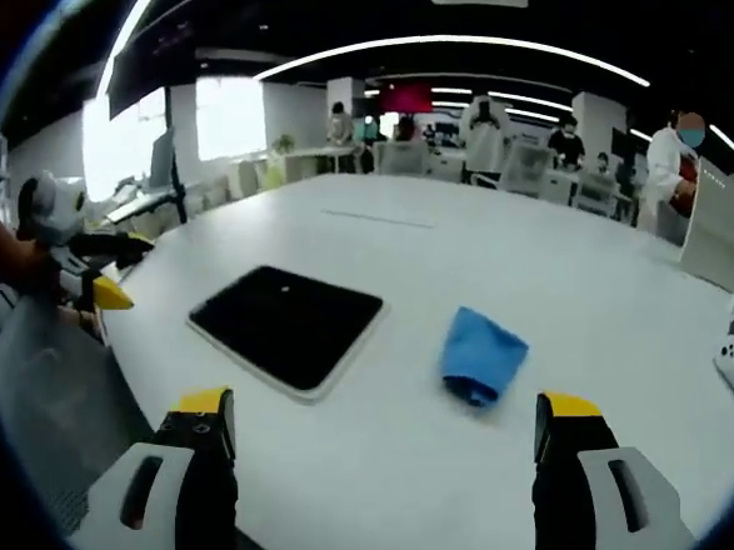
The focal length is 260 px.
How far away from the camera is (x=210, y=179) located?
405.1 centimetres

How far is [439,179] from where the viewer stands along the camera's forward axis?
275.9cm

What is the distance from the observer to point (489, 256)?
433 mm

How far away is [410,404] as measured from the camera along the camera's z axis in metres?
0.20

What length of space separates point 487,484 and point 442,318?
7.70 inches

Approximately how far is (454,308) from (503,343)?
8.8 cm

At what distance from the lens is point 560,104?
3467mm

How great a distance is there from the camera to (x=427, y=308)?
31.4cm

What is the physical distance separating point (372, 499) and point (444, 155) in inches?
121.94

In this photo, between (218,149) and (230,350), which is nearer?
(230,350)

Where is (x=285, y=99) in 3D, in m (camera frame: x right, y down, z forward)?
(-1.886, -4.010, 4.851)

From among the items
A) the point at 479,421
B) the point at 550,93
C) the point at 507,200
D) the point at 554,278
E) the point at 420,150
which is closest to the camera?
the point at 479,421

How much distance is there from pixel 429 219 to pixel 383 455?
54.6 centimetres

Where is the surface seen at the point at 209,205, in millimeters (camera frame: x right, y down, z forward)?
(-2955, -1296, 4186)

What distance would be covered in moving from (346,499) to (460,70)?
608.1 cm

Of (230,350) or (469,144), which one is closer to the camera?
(230,350)

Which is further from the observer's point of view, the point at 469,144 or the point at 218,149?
the point at 218,149

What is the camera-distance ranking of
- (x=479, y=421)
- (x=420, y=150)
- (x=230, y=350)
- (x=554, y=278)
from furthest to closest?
(x=420, y=150)
(x=554, y=278)
(x=230, y=350)
(x=479, y=421)

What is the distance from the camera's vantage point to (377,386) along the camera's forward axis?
218mm

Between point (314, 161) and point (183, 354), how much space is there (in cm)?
461.0

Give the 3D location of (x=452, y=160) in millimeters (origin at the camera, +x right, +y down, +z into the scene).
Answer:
(943, -1283, 2647)

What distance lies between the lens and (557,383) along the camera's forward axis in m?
0.19

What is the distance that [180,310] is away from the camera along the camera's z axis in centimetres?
31.7
